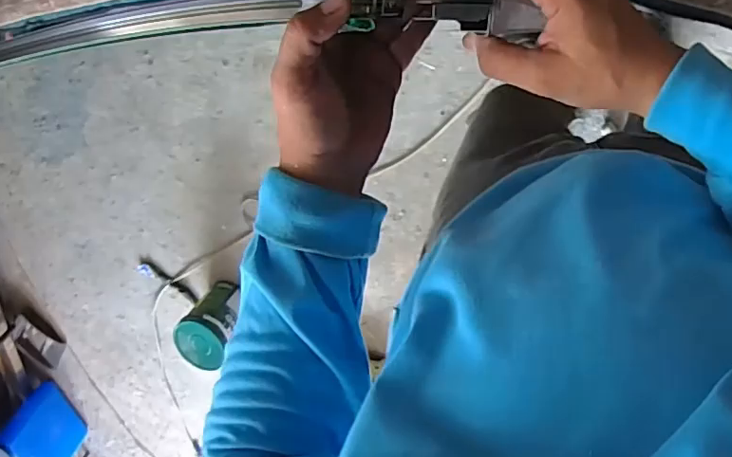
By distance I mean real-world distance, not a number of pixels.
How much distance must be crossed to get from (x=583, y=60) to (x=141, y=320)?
1.847 m

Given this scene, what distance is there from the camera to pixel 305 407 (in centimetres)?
33.1

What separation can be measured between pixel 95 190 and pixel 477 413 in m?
1.735

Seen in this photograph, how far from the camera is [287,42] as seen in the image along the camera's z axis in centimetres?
29.1

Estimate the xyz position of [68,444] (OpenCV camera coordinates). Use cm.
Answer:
(-132.3, 80.7, 214.3)

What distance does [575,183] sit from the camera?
30.8cm

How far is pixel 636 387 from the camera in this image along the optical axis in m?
0.204

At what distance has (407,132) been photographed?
1311mm

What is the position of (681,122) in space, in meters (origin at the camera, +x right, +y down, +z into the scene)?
(0.159, -0.061, 0.272)

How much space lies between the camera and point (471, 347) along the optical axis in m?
0.257

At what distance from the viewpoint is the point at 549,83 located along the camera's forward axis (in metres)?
0.290

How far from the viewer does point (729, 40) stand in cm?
97.5

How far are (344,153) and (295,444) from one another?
168mm

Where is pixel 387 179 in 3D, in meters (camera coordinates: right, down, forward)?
(0.048, -0.115, 1.373)

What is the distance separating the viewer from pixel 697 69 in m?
0.269
